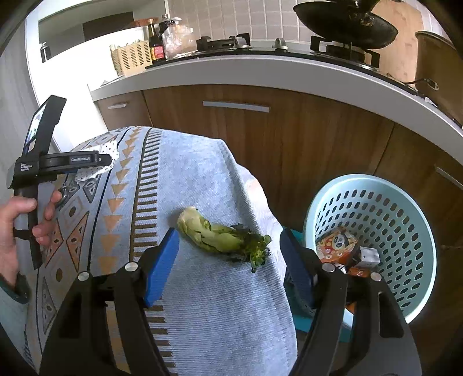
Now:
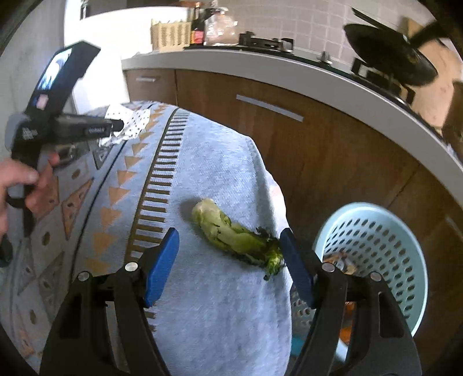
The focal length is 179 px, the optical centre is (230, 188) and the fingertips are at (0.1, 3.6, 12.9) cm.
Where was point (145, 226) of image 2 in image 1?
[141, 243]
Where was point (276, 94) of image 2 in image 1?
[239, 92]
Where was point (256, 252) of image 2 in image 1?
[237, 249]
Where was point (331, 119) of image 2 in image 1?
[297, 103]
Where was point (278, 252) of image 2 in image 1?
[259, 245]
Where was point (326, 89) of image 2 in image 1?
[285, 76]
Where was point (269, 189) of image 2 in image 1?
[245, 185]
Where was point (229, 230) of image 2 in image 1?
[211, 233]
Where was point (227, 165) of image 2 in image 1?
[202, 171]
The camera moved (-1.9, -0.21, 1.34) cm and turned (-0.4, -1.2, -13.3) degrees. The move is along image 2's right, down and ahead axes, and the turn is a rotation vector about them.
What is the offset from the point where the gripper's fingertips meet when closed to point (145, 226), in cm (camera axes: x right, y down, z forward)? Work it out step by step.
Same point in image 1: (141, 243)
Lens distortion: too large to triangulate
Depth by eye ≈ 14.2 cm
Right of the camera ≈ -7.5 cm
Down from the camera ≈ 3.4 cm
From the fingertips = (right, down, depth) - fingertips = (-7.5, 3.4, 14.2) - (0.1, 3.6, 12.9) = (-7.6, -0.2, 1.3) cm
Is that point where the fingertips would close? no
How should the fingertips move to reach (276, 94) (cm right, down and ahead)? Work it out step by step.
Same point in image 1: (239, 92)
Lens distortion: too large to triangulate
Depth by eye ≈ 28.0 cm
Right of the camera ≈ 8.1 cm
Down from the camera ≈ -16.8 cm
From the fingertips = (right, down, depth) - fingertips = (8.1, -16.8, 28.0) - (0.1, 3.6, 12.9) = (8.0, -20.4, 15.1) cm
Is that point where the fingertips would close? no
